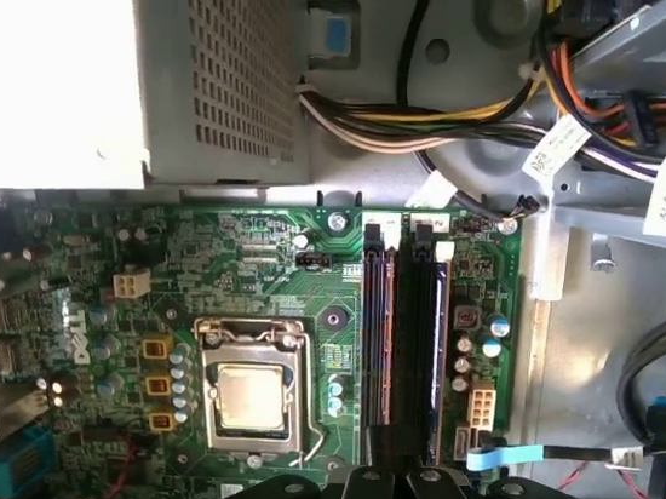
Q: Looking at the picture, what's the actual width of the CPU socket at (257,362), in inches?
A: I'd put it at 1.9 in.
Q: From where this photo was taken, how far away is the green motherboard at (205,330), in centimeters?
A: 21.7 cm from the camera.
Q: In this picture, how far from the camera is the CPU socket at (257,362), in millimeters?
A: Roughly 220 mm.
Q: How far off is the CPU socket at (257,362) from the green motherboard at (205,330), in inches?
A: Straight line: 1.1 in.
